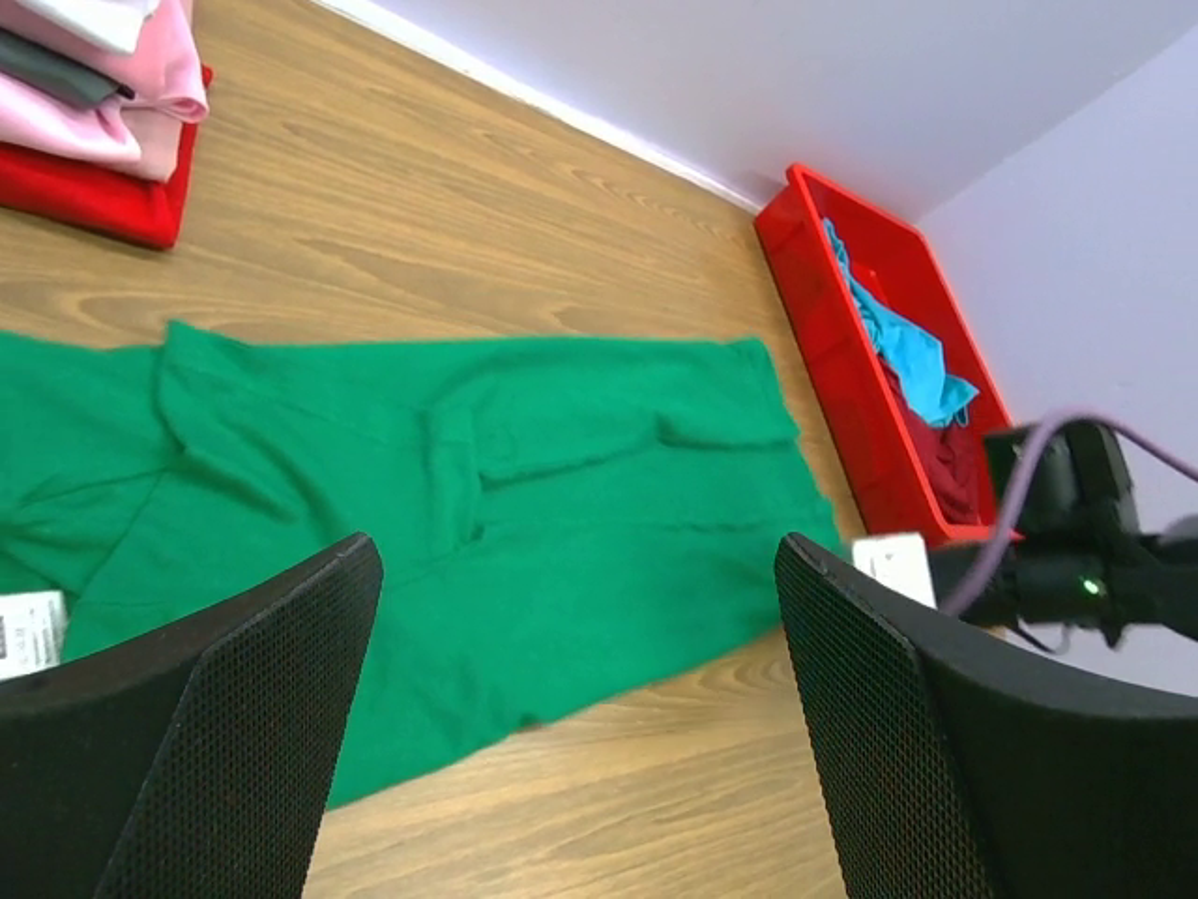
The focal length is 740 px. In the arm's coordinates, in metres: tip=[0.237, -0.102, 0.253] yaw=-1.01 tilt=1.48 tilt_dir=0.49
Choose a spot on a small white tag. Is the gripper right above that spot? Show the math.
Small white tag: at (891, 560)
Where the gripper would land: (250, 750)
Offset right in the image ≈ 0.286 m
Offset up in the image ≈ 0.113 m
Image right, in the arm's axes = (cos(yaw), sin(yaw)) = (cos(-1.01), sin(-1.01)) = (0.532, -0.847)
Image up, in the arm's axes = (-sin(yaw), cos(yaw)) = (0.847, 0.532)
Move = offset right × image right + offset up × image up = 0.286 × (0.532, -0.847) + 0.113 × (0.847, 0.532) = (0.248, -0.182) m
Target = tip + move = (0.237, -0.102) + (0.248, -0.182) = (0.485, -0.284) m
Distance to move = √(0.248² + (-0.182)²) = 0.308 m
Lined up (within 0.02 m)? 0.308 ≥ 0.02, so no
